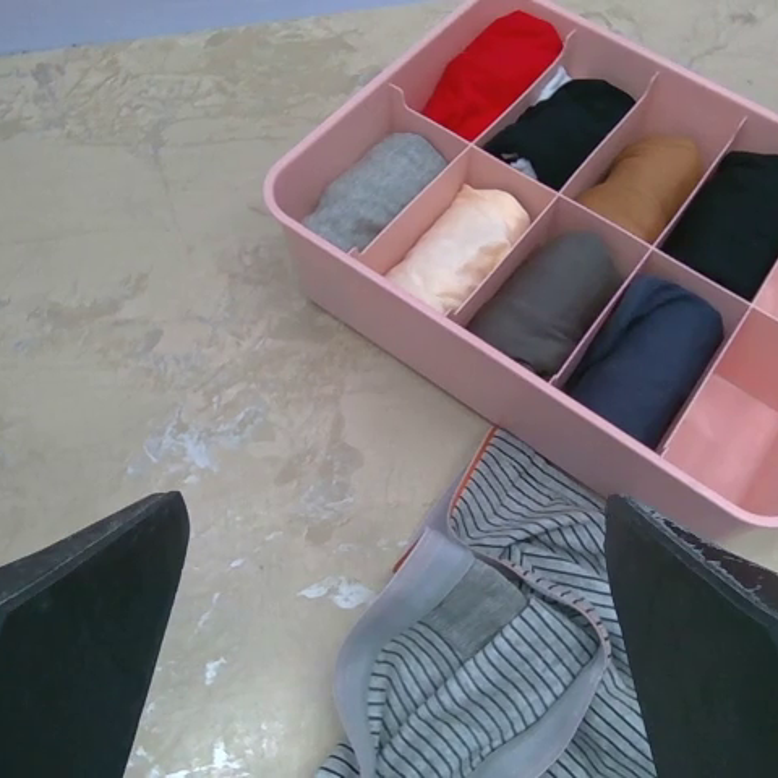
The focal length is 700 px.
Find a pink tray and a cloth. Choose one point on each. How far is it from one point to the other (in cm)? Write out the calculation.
Pink tray: at (735, 474), depth ≈ 39.3 cm
Cloth: at (535, 320), depth ≈ 36.3 cm
Gap in the image plane ≈ 14.4 cm
Depth gap = 39.3 - 36.3 = 3.0 cm
Total distance = sqrt(gap in the image plane^2 + depth gap^2) = sqrt(14.4^2 + 3.0^2) = 14.7 cm
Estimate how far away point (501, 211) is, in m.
0.400
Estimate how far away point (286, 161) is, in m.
0.370
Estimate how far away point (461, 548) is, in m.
0.310
